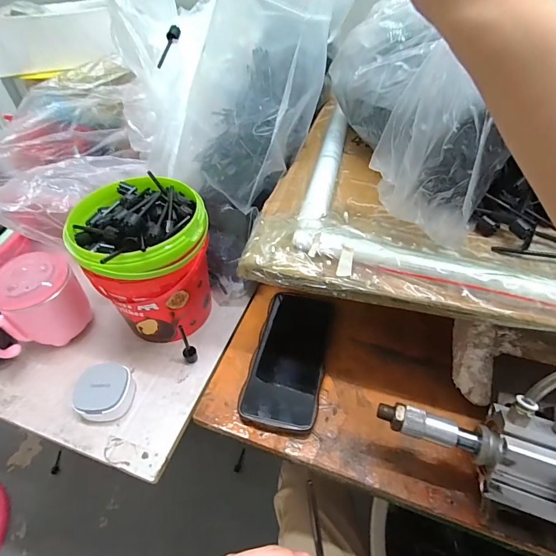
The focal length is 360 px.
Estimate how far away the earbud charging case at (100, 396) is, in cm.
38.0
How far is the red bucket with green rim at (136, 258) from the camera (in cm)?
40.8
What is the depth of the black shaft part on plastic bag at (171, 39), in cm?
45.5
